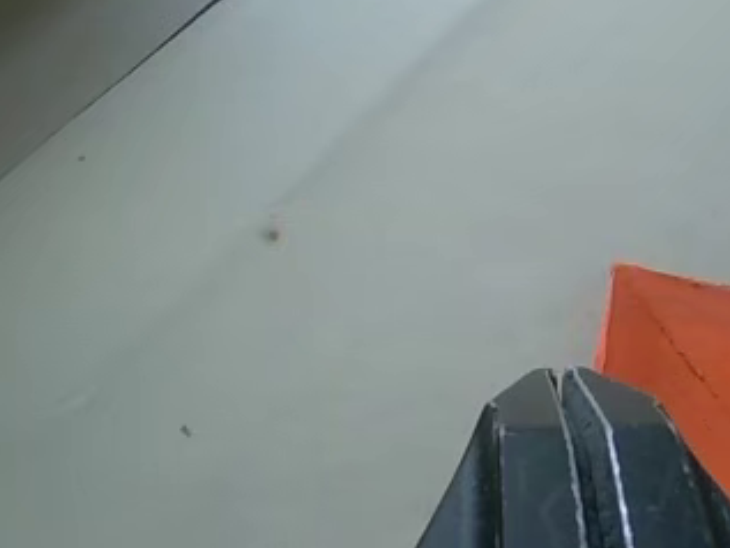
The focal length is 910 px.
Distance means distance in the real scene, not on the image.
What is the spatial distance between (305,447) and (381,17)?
11.7 cm

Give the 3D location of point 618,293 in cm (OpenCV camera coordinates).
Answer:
(4.8, 0.4, 17.0)

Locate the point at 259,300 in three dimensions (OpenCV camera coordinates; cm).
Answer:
(-2.0, 0.5, 18.3)

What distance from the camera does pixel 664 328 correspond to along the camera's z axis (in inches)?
6.37

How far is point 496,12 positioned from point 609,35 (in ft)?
0.09

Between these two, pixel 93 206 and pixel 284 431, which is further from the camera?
pixel 93 206

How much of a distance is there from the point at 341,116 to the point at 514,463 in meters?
0.15

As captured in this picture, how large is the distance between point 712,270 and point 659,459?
11.1cm

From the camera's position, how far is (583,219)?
7.20 inches

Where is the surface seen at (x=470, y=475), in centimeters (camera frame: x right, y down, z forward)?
(0.8, 1.6, 7.1)

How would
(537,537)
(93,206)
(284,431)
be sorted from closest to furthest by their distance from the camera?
(537,537), (284,431), (93,206)

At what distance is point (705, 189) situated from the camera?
18.3cm

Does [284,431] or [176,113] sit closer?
[284,431]

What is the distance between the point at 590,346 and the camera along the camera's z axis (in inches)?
6.46

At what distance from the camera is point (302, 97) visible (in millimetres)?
216

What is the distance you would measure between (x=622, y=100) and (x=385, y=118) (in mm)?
54

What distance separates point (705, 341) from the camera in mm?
158

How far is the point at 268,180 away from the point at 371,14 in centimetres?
5.7

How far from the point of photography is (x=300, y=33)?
0.754 ft

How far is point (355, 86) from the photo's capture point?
21.7 cm

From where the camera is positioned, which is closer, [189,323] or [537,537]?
[537,537]

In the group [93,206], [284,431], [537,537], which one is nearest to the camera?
[537,537]

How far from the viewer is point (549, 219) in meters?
0.18
